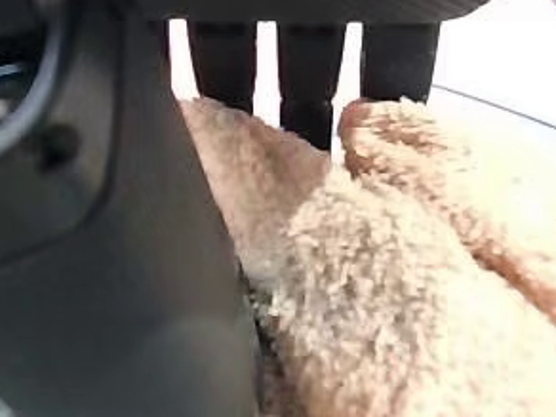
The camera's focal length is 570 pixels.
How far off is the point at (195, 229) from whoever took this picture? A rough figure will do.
Around 7 cm
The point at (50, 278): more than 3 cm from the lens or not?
Yep
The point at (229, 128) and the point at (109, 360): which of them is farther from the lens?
The point at (229, 128)
